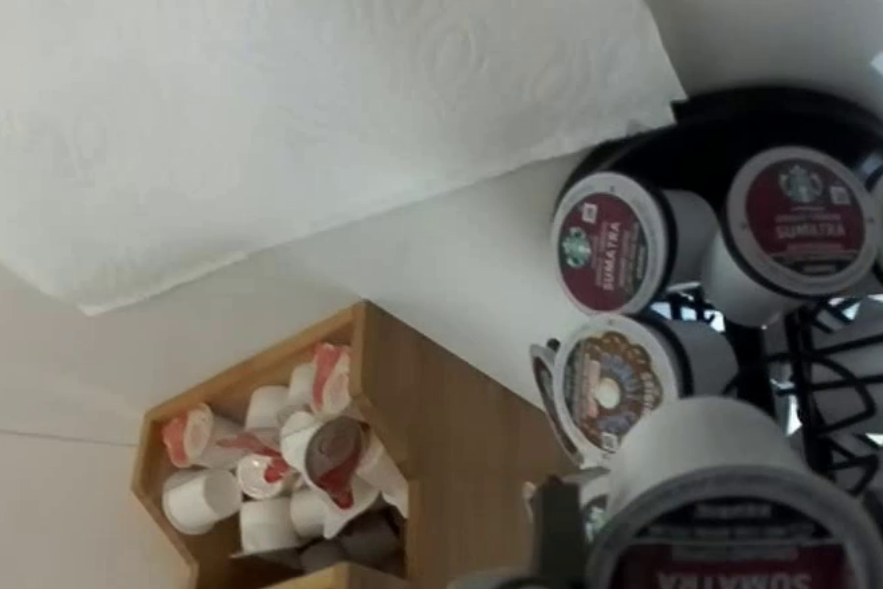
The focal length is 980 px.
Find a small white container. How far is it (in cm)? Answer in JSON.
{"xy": [631, 227], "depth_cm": 32.8}
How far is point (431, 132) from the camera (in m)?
0.358
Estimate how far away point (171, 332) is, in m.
0.474
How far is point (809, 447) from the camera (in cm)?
30.7
